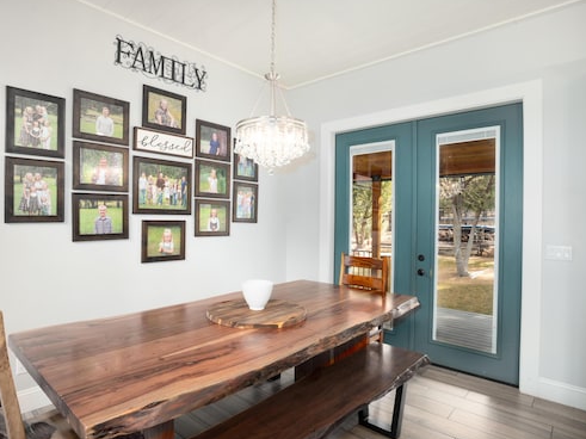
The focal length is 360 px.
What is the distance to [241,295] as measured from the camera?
7.81 feet

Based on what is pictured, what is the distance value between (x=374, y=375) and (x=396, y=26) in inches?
102

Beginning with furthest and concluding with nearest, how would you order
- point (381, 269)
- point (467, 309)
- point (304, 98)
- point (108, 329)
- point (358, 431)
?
1. point (304, 98)
2. point (467, 309)
3. point (381, 269)
4. point (358, 431)
5. point (108, 329)

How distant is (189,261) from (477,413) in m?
2.46

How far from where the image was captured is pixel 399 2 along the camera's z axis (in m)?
2.61

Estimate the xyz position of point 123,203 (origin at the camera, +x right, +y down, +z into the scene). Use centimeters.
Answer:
(-133, -13, 267)

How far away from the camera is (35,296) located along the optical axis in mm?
2235

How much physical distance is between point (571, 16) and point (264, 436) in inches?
132

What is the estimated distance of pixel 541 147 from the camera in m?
2.82

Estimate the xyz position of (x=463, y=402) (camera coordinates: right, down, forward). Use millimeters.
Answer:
(1196, 1303, 2674)

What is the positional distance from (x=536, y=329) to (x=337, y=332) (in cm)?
199

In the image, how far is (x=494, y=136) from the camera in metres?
3.08

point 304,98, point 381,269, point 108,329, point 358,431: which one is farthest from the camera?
point 304,98

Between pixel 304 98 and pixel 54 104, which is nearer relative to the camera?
pixel 54 104

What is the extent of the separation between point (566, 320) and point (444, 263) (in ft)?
2.87

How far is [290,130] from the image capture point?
2.21m

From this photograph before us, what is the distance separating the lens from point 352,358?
2.29 meters

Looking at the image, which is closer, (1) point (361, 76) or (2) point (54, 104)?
(2) point (54, 104)

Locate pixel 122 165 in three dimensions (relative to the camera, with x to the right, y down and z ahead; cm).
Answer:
(-133, -42, 265)

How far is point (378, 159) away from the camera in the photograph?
144 inches

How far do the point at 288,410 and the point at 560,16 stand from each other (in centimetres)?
323

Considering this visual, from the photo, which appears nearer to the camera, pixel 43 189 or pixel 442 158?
pixel 43 189

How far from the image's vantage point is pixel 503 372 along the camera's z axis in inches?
119
